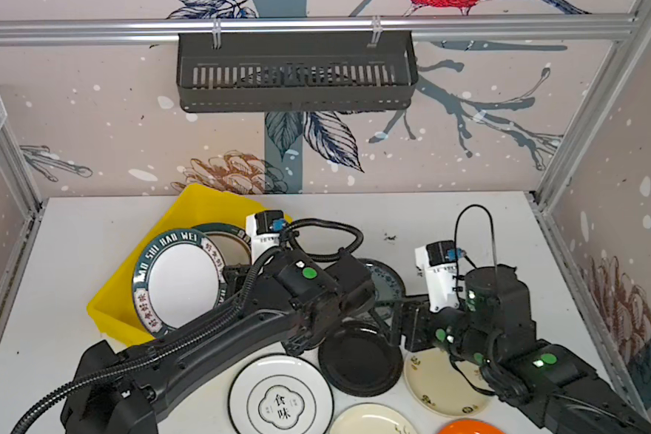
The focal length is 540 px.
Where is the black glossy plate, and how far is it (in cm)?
(360, 357), 96.5 cm
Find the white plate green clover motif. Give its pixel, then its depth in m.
(280, 403), 0.920 m
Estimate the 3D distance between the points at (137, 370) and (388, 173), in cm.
91.4
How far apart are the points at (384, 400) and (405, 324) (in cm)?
25.7
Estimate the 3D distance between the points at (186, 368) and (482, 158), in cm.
98.0
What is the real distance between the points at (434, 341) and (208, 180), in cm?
71.7
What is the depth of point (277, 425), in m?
0.894
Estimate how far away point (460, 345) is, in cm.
67.3
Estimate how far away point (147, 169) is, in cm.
124.5
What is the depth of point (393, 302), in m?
0.725
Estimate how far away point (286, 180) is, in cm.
126.9
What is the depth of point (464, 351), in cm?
66.9
